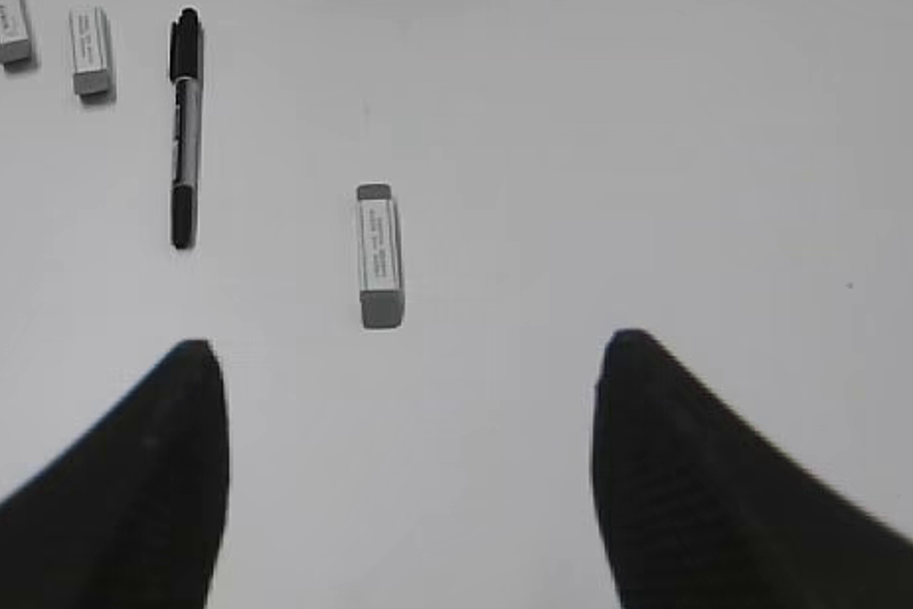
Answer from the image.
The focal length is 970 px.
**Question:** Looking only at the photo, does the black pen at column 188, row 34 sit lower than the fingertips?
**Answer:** No

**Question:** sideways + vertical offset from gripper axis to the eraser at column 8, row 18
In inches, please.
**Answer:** Left 7.5 in and down 1.6 in

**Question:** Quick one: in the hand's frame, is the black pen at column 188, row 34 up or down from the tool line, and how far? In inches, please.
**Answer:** Down 1.8 in

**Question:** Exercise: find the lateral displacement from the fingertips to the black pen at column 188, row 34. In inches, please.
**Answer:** Left 4.1 in

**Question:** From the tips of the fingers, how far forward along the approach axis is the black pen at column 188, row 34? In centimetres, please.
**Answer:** 36.4 cm

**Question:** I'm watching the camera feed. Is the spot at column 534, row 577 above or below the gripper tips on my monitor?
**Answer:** Below

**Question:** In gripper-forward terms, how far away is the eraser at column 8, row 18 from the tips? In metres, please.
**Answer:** 0.370 m

